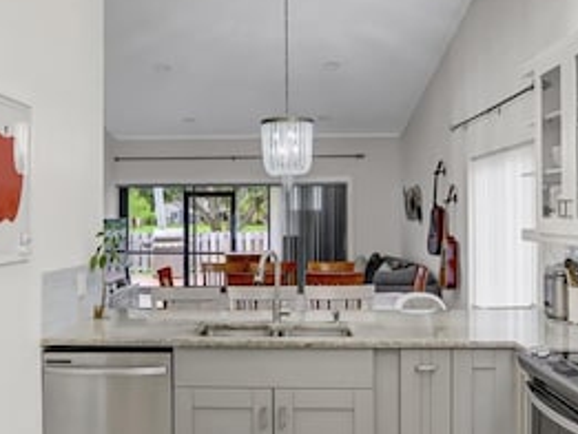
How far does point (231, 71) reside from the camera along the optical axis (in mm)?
8317

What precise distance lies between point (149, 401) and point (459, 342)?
4.45ft

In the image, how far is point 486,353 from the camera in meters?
3.22

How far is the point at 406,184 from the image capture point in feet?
33.3

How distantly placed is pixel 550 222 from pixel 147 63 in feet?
18.2

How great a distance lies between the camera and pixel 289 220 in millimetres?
11000

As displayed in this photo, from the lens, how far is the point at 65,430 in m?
3.32

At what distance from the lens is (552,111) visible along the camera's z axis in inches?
128

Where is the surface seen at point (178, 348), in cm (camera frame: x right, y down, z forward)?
(-48, 57, 330)

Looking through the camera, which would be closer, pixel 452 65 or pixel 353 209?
pixel 452 65

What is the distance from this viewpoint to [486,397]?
10.6ft

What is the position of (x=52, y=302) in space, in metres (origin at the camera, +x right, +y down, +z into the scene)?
(-1.06, 0.38, 3.41)

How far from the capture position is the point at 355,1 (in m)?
6.42

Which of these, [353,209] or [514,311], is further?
[353,209]

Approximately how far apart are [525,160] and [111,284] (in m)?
2.71

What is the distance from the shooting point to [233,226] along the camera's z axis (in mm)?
11040

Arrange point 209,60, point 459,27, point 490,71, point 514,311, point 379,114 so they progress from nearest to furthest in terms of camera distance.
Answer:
point 514,311 < point 490,71 < point 459,27 < point 209,60 < point 379,114

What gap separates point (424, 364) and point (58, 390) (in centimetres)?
158

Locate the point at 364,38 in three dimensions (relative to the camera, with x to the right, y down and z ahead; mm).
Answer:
(726, -1719, 7391)

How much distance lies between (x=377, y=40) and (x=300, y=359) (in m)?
4.81

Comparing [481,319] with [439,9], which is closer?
[481,319]

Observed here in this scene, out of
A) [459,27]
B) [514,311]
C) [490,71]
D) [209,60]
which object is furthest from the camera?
[209,60]

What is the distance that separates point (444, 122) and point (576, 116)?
4519mm
